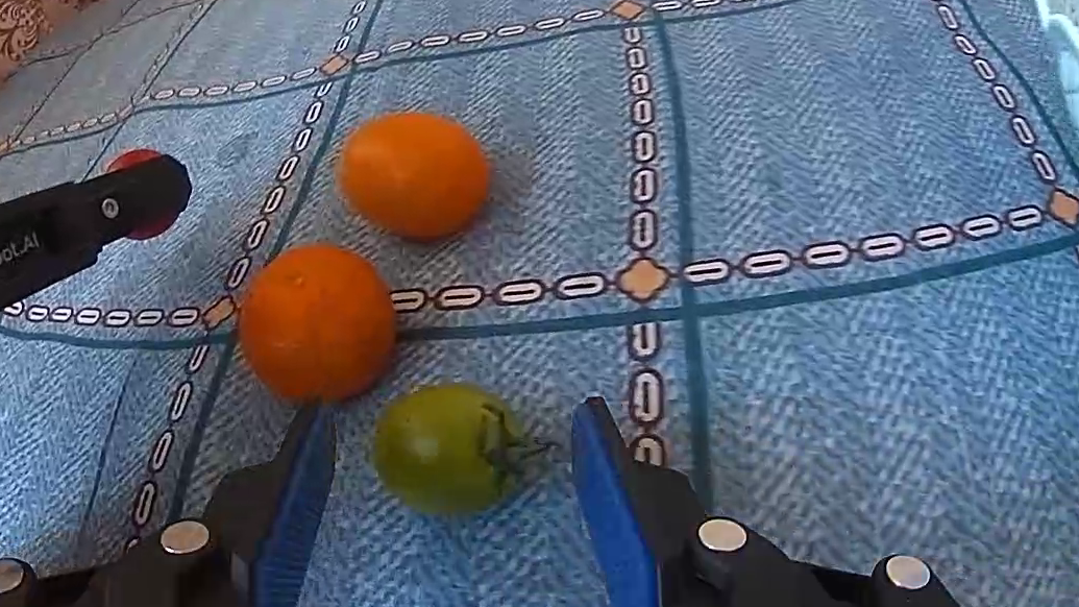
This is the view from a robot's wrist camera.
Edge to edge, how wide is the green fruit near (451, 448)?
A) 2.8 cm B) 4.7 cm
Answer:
A
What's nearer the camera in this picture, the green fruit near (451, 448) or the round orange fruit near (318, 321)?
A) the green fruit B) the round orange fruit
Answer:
A
